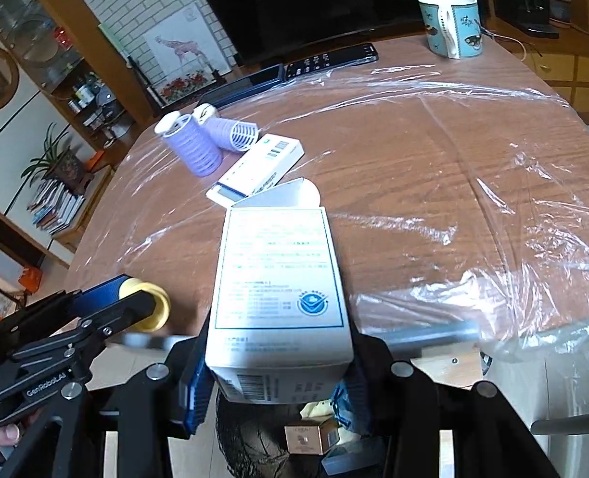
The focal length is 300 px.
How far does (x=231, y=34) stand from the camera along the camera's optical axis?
108.3cm

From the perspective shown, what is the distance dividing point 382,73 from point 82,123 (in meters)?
2.164

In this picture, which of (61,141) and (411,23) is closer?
(411,23)

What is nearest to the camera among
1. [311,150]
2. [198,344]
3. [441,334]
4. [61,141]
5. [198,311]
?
[198,344]

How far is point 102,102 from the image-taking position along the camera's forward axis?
148.7cm

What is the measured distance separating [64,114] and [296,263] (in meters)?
2.284

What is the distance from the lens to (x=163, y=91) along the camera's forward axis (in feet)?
4.640

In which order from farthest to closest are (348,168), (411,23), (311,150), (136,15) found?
1. (136,15)
2. (411,23)
3. (311,150)
4. (348,168)

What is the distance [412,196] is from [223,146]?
0.221 m

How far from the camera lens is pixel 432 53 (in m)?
0.328

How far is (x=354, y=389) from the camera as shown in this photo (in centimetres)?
7.8

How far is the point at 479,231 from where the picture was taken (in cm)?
17.6

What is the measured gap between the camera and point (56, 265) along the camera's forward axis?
7.291ft

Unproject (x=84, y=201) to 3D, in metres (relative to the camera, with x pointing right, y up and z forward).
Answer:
(-1.216, 0.229, 1.402)

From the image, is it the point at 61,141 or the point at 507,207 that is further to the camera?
the point at 61,141

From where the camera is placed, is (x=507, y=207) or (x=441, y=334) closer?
(x=441, y=334)

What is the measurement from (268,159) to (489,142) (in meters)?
0.209

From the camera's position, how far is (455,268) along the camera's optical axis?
170 mm

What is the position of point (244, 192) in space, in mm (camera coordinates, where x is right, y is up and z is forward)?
(-45, 42, 262)

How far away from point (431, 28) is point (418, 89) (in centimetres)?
12.0

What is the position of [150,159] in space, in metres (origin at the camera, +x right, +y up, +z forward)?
(-0.239, 0.136, 0.443)

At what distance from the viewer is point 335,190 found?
24.7cm

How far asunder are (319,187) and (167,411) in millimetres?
220
